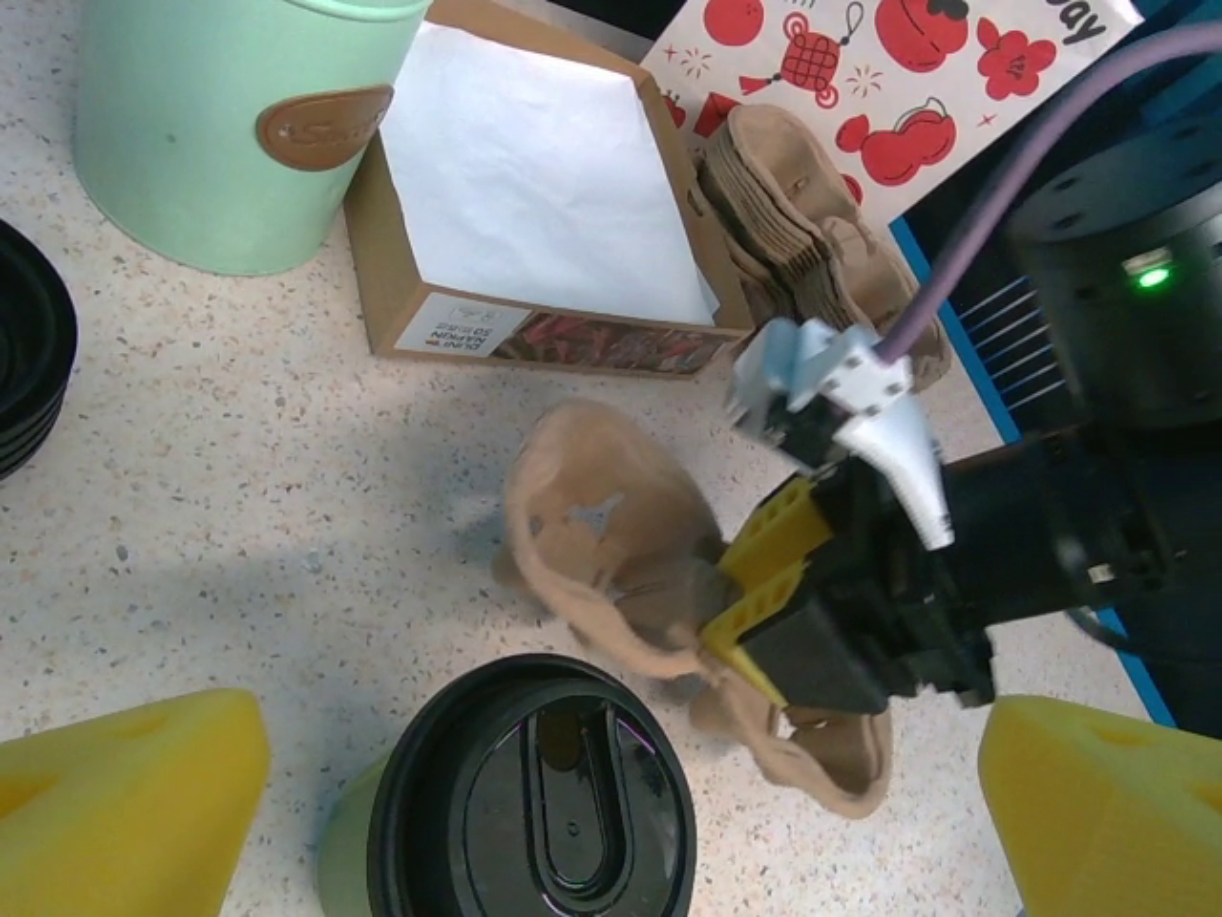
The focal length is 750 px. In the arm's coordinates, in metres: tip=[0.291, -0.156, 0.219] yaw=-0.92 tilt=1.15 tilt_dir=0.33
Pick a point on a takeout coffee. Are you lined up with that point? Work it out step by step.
Takeout coffee: pixel (531, 803)
Spot straight below the gripper: (357, 818)
Offset right in the picture ≈ 0.035 m
Offset up in the picture ≈ 0.005 m
Picture right, in the arm's axes = (cos(yaw), sin(yaw)) = (cos(-0.92), sin(-0.92)) = (0.606, -0.796)
Picture up, in the arm's axes = (-sin(yaw), cos(yaw)) = (0.796, 0.606)
Move = offset right * picture right + offset up * picture up = 0.035 * (0.606, -0.796) + 0.005 * (0.796, 0.606) = (0.025, -0.025) m
New position = tip + move = (0.291, -0.156) + (0.025, -0.025) = (0.316, -0.181) m
Distance to move = sqrt(0.025^2 + (-0.025)^2) = 0.035 m
Lined up (within 0.02 m)? 0.035 >= 0.02, so no
